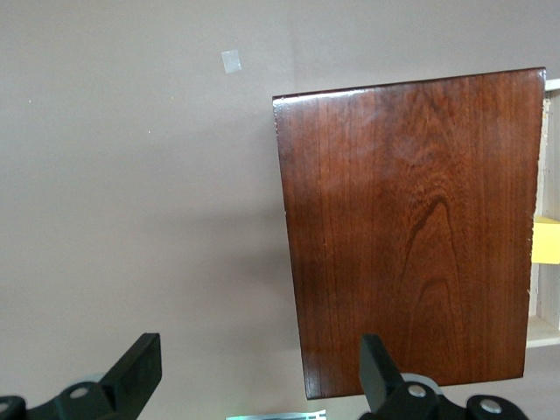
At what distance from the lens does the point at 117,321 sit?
0.602 metres

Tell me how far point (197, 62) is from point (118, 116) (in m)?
0.148

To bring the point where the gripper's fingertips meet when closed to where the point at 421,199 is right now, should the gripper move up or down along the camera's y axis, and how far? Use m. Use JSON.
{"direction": "up", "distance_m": 0.077}

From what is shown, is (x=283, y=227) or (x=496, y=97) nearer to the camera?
(x=496, y=97)

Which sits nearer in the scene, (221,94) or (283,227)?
(221,94)

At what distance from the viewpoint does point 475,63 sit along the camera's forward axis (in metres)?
0.503

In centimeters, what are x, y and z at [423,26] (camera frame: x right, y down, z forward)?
(20.6, -27.3, 49.1)

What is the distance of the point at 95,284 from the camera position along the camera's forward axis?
58.6 centimetres

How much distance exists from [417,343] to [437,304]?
0.051m

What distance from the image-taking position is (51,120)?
0.520m

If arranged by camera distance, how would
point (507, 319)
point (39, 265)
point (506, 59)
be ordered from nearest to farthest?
point (507, 319) → point (506, 59) → point (39, 265)

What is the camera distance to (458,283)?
363 mm

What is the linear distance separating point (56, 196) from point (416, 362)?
0.583 m

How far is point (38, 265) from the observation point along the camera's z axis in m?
0.577

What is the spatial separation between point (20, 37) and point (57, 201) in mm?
245

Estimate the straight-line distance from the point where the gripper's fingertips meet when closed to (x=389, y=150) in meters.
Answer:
0.235

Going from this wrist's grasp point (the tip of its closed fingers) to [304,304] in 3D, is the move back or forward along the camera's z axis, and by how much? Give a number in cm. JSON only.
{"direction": "forward", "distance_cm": 20.3}

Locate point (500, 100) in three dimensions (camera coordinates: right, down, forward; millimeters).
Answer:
(206, -107, 318)

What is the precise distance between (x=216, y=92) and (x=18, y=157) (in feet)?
1.094

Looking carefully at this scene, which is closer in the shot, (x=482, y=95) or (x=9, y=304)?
(x=482, y=95)

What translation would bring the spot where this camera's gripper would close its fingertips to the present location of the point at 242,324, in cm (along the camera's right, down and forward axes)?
(-6.1, 13.5, 44.0)

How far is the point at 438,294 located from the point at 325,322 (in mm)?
127

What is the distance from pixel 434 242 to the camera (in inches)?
13.84

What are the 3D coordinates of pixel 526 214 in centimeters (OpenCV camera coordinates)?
(25.0, 0.1, 34.4)

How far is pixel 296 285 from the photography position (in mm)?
363

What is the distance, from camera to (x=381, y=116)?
1.051 feet

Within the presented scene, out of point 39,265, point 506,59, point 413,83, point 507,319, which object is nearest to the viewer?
point 413,83
